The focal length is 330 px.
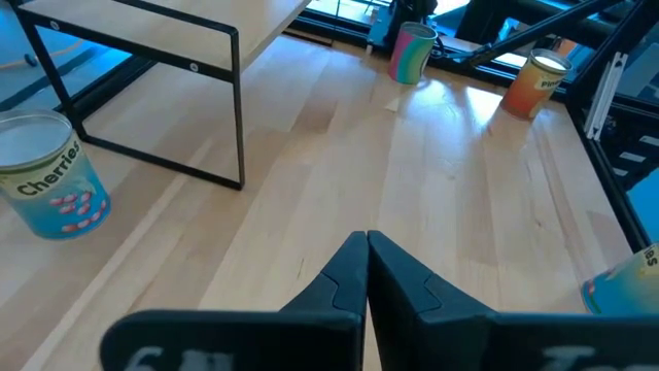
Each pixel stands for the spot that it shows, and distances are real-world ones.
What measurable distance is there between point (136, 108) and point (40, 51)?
128mm

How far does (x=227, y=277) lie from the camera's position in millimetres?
311

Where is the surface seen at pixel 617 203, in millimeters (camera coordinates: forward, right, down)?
(477, 412, 21)

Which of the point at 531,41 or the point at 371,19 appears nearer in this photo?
the point at 531,41

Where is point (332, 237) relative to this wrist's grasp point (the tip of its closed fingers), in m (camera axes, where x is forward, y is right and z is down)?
(0.250, -0.010, 0.033)

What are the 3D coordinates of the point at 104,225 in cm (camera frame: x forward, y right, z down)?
(32.4, -22.4, 3.5)

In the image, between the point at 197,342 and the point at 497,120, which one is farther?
the point at 497,120

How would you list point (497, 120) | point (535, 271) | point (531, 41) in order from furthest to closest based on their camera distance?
1. point (531, 41)
2. point (497, 120)
3. point (535, 271)

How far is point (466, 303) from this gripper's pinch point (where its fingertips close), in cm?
5.0

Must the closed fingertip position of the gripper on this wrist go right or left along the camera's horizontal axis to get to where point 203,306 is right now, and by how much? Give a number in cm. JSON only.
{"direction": "left", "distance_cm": 12.3}

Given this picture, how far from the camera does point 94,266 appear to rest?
0.972 ft

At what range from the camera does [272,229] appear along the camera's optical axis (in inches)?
13.93

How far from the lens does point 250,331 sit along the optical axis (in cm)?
3.5

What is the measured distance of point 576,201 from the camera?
0.47m

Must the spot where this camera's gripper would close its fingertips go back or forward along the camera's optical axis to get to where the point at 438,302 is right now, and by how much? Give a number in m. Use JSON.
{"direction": "back", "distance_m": 0.047}

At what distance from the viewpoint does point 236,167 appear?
1.322 feet

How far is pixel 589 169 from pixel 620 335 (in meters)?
0.62

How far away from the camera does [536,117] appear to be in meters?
0.60

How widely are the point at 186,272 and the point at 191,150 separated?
0.541 feet

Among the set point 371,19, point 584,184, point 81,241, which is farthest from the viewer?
point 371,19

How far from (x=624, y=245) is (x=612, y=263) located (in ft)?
0.15

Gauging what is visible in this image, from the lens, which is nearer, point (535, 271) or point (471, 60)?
point (535, 271)

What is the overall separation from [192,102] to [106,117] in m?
0.11

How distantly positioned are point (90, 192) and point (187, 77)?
267 mm

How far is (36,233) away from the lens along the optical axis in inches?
11.83

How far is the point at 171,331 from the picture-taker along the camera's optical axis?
3.6 centimetres

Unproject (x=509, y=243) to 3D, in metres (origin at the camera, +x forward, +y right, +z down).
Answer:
(0.395, 0.211, 0.065)
